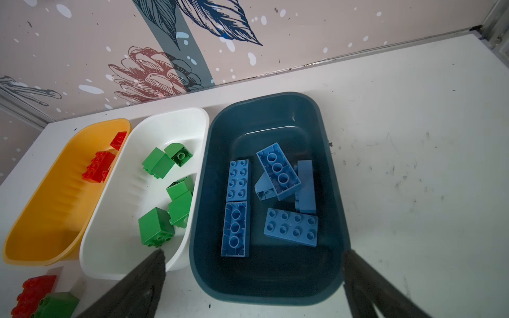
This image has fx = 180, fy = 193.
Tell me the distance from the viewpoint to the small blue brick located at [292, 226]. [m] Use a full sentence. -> Along the camera's viewing axis, the small blue brick located at [292, 226] is 0.220 m out.
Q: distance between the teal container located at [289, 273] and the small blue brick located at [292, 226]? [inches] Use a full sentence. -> A straight line from the teal container located at [289, 273] to the small blue brick located at [292, 226] would be 2.0 in long.
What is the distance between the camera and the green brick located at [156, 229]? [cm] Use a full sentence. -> In this image, the depth of the green brick located at [156, 229] is roughly 25.2 cm.
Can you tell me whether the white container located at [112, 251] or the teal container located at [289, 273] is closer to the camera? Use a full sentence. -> Measured from the camera, the closer of the white container located at [112, 251] and the teal container located at [289, 273] is the teal container.
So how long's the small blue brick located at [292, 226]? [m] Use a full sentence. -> A ruler laid along the small blue brick located at [292, 226] would read about 0.063 m.
